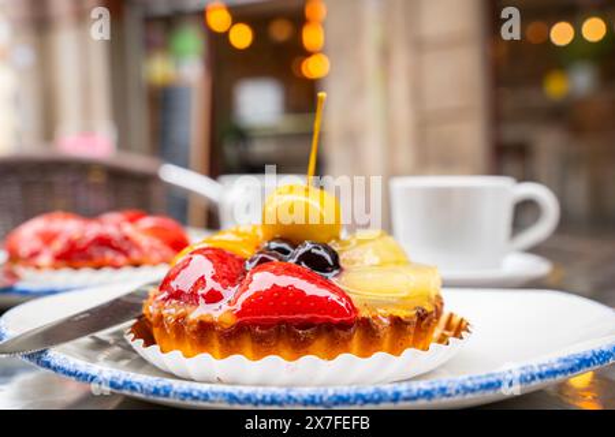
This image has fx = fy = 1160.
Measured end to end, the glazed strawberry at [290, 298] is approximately 3.7 cm.
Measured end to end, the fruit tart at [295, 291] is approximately 9.6 cm.
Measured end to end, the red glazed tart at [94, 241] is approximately 9.1 cm.
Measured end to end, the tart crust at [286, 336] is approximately 9.8 cm.
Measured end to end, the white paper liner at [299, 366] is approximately 9.7 cm.
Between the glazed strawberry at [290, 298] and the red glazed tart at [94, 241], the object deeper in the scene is the red glazed tart.
